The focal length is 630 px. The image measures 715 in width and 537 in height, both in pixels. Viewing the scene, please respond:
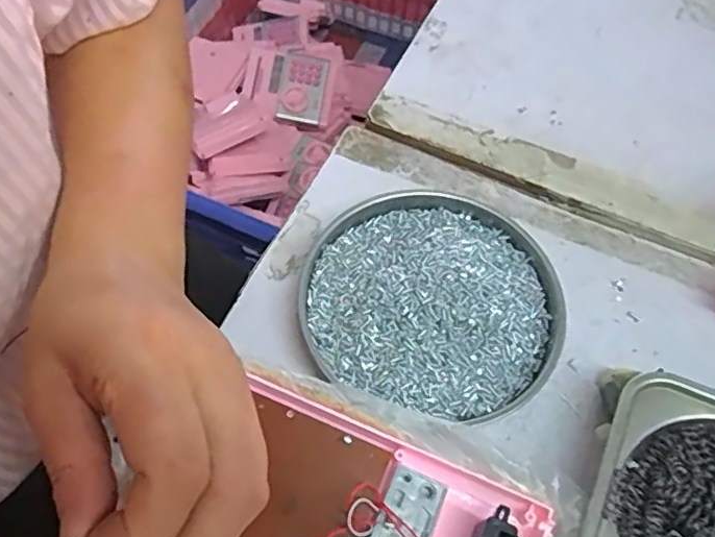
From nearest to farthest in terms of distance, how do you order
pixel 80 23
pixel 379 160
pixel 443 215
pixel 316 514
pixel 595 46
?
1. pixel 316 514
2. pixel 80 23
3. pixel 443 215
4. pixel 379 160
5. pixel 595 46

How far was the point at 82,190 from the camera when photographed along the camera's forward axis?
257 mm

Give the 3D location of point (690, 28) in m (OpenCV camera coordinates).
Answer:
(0.242, -0.175, 0.474)

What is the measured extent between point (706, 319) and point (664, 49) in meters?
0.211

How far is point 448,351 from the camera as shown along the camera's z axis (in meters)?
0.320

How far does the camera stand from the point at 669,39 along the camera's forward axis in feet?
1.533

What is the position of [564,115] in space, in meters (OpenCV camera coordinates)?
(0.135, -0.100, 0.420)

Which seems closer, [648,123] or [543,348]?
[543,348]

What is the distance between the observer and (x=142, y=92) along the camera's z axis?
0.307 m

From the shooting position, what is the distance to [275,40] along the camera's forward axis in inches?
50.41

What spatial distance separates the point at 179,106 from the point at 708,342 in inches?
12.30

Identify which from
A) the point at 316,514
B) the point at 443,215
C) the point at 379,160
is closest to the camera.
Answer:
the point at 316,514

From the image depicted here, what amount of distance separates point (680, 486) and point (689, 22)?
1.158ft

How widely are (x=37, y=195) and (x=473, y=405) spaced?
0.220 metres

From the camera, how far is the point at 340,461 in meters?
0.277

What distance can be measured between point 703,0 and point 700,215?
0.206 meters

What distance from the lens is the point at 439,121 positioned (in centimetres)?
41.1

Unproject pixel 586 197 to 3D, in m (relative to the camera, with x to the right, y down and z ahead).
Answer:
(0.138, -0.043, 0.388)

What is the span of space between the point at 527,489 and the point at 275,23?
119.9 cm

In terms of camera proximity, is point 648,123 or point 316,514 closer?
point 316,514

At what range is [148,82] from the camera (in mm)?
314

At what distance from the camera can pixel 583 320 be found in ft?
1.171

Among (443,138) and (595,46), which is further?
(595,46)
